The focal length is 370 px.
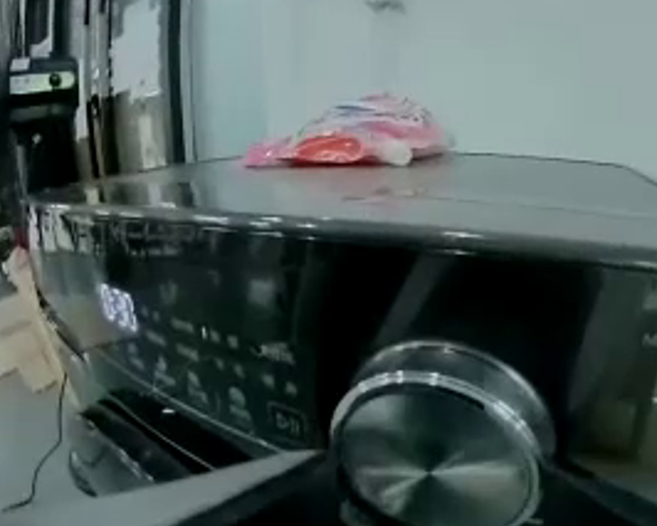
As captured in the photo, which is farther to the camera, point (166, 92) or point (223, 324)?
point (166, 92)

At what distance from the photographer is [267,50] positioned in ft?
3.341

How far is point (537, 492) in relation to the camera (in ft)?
0.237

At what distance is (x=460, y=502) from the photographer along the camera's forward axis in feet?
0.280

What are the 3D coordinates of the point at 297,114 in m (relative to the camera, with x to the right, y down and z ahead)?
(-0.098, -0.410, 1.040)

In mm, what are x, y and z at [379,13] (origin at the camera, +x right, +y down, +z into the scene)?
(89, -604, 817)

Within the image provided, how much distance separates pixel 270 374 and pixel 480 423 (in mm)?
75

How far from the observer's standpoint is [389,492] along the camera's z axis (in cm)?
9.5

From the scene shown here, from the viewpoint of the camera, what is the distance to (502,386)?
0.082 m

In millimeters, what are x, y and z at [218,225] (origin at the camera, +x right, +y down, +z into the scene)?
(-38, -13, 132)

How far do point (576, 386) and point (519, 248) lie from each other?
0.041 m

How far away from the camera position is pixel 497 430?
0.077 metres

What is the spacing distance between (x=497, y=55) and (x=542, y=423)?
0.826 metres

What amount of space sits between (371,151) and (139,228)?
21.8cm

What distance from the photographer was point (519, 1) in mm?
615

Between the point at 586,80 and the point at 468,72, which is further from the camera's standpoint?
the point at 468,72

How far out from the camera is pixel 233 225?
0.423ft

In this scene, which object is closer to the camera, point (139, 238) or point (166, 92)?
point (139, 238)

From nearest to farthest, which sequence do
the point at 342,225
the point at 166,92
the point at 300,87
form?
the point at 342,225
the point at 300,87
the point at 166,92

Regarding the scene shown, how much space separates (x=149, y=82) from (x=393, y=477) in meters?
2.351

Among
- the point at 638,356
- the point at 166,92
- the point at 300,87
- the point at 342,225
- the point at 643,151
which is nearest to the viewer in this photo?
the point at 638,356

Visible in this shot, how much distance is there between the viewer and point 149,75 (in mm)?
1943

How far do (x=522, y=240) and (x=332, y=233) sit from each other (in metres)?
0.054
